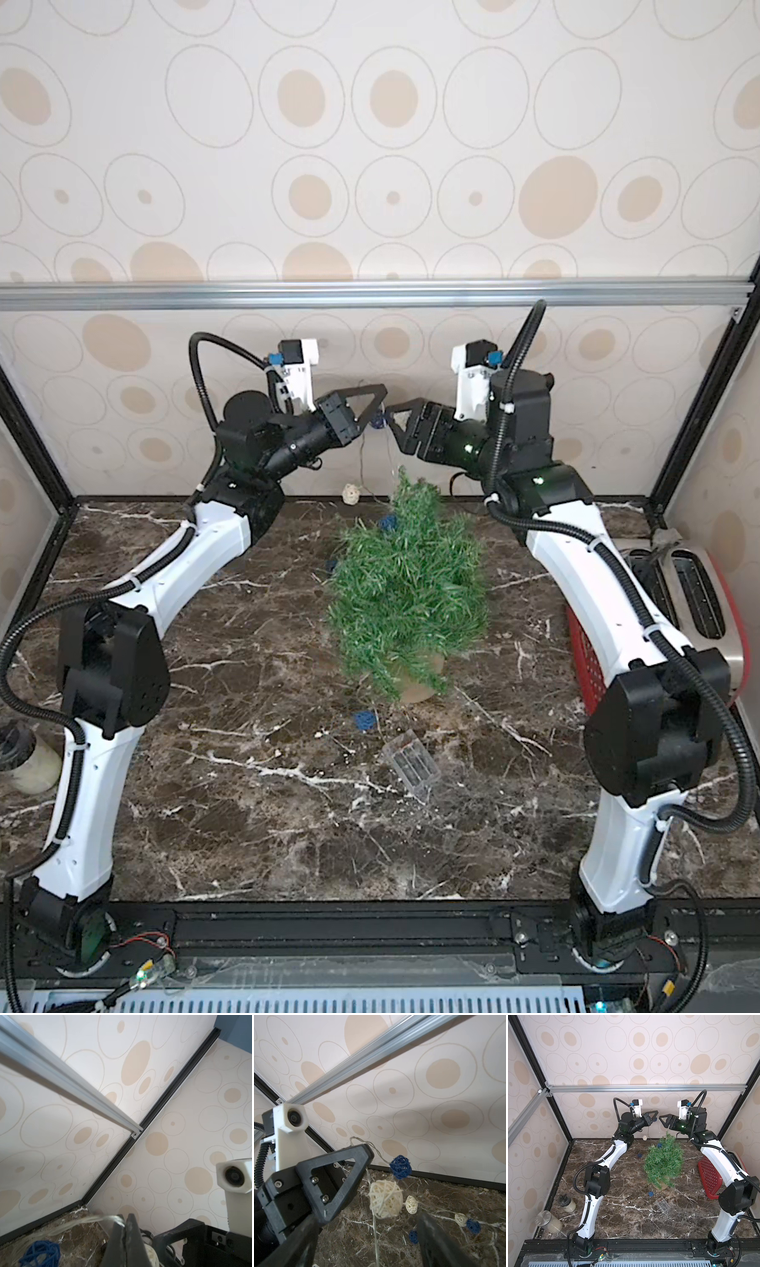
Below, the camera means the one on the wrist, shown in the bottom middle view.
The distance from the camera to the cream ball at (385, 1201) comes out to 11.5 centimeters.
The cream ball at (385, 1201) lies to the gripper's right.
